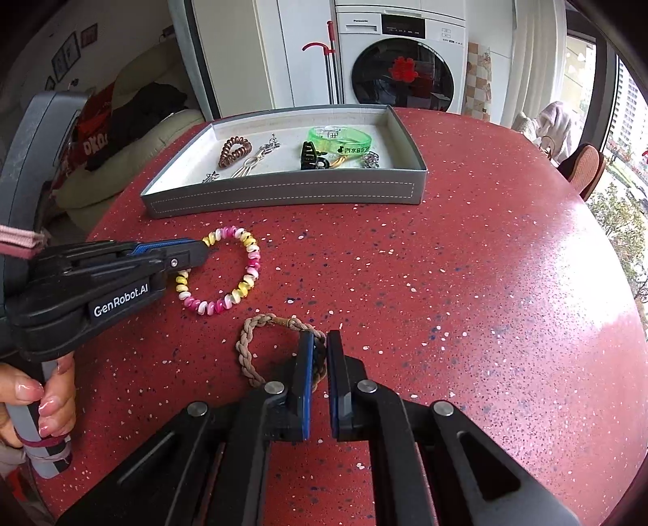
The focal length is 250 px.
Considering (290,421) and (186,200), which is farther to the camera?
(186,200)

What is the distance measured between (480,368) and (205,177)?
1.108ft

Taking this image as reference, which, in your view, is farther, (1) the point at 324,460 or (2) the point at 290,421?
(1) the point at 324,460

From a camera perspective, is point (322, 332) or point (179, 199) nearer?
point (322, 332)

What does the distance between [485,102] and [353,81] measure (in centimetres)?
69.7

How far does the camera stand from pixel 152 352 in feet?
0.48

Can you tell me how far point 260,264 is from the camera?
18.4cm

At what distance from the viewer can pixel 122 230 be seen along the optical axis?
0.25 m

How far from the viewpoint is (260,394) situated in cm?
7.0

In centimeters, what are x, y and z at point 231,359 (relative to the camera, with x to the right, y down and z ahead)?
(-5.3, 5.2, 14.2)

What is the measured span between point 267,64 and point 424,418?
1.11 meters

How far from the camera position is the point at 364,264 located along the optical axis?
17.4 centimetres

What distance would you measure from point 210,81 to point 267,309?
3.674 feet

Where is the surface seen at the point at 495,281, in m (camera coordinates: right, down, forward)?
(0.134, 0.004, 0.153)

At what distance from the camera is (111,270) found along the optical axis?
8.7 cm

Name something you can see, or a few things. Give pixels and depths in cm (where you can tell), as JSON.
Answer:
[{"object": "washing machine", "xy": [401, 61]}, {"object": "red speckled round table", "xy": [486, 283], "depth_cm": 15.3}, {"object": "tan braided bracelet", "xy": [247, 336]}, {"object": "sofa", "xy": [156, 137], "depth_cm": 70.4}]

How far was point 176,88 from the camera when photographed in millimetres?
899

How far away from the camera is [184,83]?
910 mm
